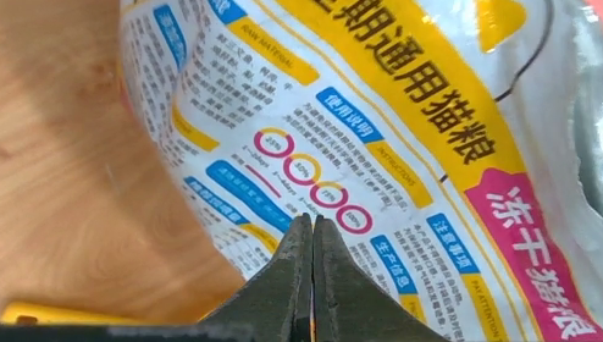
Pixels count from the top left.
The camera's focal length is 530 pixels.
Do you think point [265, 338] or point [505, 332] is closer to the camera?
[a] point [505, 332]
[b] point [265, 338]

[b]

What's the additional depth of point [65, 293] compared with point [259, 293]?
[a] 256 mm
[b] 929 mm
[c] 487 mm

[a]

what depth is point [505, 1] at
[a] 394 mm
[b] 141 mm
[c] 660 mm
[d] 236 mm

[b]

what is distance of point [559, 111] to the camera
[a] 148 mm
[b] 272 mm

[a]

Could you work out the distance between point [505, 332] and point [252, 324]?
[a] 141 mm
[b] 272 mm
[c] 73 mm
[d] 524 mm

[a]

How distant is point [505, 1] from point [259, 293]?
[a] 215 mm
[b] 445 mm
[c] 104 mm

[c]

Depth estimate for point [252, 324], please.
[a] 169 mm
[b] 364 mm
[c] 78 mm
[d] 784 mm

[c]

